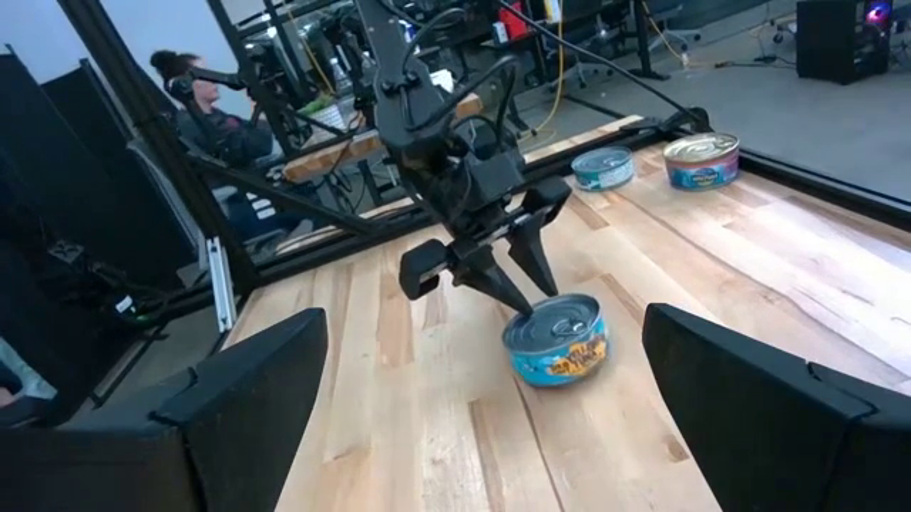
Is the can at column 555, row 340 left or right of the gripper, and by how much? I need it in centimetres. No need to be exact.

right 7 centimetres

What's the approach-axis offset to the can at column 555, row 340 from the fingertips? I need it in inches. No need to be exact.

approximately 9 inches

